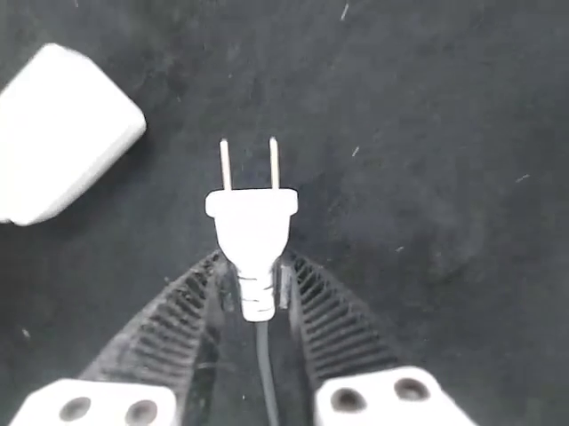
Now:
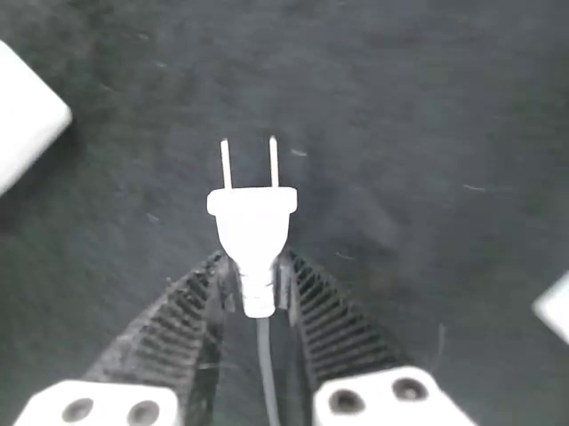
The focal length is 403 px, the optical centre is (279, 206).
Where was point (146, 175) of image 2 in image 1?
[212, 178]
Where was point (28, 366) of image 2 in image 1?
hidden
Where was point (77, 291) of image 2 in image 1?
[140, 294]
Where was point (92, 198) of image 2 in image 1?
[160, 201]
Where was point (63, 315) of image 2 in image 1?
[124, 320]
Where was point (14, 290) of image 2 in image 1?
[78, 295]
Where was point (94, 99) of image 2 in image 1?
[169, 109]
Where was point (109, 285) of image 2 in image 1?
hidden
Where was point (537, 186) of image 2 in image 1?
out of view
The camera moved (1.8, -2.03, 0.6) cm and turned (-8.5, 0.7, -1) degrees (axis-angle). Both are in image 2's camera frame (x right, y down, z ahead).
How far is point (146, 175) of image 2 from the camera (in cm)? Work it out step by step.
In image 1: (212, 178)
Lens distortion: small
Corrected for the turn = (212, 178) rotated by (8.5, -0.7, 1) degrees = (206, 115)
Shift in x = 206 - 146 = 60 px
Pixels from centre = 206 - 279 = -73 px
Depth = (focal length × move right - pixels from centre × move ahead) / shift = (403 × 1.8 - (-73) × 0.6) / 60 = (725.4 - (-43.8)) / 60 = 769.2 / 60 = 12.8 cm
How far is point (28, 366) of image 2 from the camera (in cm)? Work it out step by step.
In image 1: hidden, so can't triangulate
Depth by eye ≈ 14.6 cm
